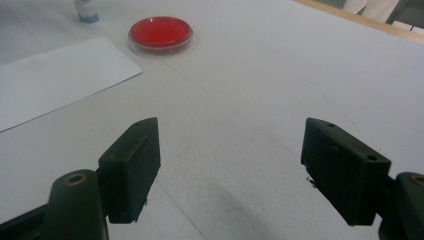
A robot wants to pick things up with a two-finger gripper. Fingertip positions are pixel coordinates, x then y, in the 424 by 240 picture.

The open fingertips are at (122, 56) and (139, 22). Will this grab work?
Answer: No

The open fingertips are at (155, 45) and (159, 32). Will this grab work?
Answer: No

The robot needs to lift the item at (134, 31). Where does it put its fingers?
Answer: [[125, 41], [196, 36]]

